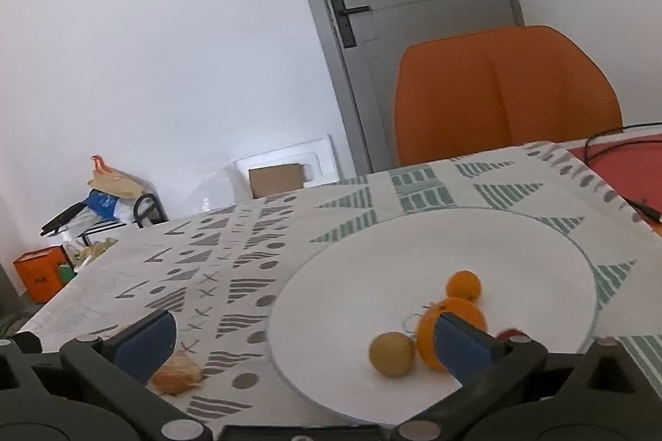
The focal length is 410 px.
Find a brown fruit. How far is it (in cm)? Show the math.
Location: (391, 351)
Edge pixels: (368, 354), (414, 354)
Span in pixels = 414 - 368 = 46 px
Actual span ≈ 2.6 cm
Depth = focal length · actual span / span in pixels = 410 · 2.6 / 46 = 23.2 cm
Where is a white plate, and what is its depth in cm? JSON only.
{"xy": [373, 283], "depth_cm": 29.8}
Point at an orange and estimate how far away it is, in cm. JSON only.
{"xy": [463, 285], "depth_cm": 24.8}
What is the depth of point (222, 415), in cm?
23.3
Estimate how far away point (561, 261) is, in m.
0.22
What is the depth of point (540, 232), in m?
0.25
